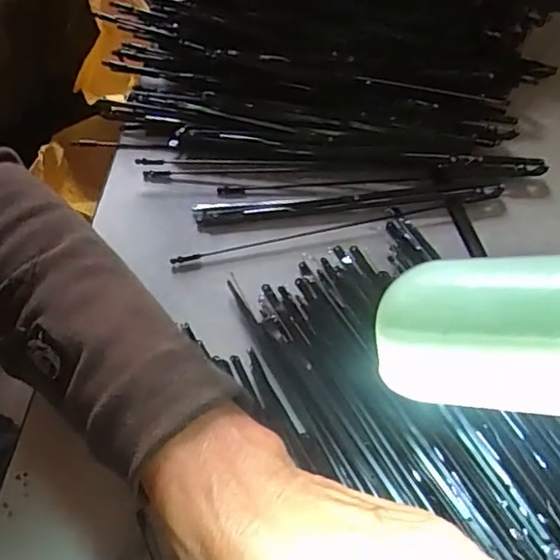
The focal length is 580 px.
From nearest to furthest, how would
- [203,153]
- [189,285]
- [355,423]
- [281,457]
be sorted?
[281,457]
[355,423]
[189,285]
[203,153]

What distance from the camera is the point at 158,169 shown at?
14.17 inches

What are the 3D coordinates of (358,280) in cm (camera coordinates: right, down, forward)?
(4.2, 0.0, 31.5)

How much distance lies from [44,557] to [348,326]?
0.583ft

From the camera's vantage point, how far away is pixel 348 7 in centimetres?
36.7

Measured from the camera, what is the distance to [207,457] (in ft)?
0.655

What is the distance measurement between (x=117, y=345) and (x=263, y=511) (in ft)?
0.258

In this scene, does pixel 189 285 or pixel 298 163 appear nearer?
pixel 189 285

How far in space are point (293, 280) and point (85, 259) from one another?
0.409 ft

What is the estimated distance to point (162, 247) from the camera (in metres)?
0.336

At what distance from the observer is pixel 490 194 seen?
1.177 feet

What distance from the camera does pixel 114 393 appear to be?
20.5cm

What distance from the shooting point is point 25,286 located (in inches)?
8.74

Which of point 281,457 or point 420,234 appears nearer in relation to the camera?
point 281,457

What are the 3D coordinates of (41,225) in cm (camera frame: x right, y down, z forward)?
(-9.8, -2.3, 24.0)

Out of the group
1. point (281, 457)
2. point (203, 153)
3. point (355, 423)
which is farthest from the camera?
point (203, 153)

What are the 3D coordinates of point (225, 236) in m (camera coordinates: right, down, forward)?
(-0.032, -0.025, 0.341)

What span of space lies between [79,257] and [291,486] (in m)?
0.122

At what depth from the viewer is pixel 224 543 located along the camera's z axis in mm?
184

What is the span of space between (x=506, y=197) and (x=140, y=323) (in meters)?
0.246

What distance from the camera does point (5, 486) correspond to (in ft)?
0.894

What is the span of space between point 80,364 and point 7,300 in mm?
40

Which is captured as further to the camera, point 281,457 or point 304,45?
point 304,45
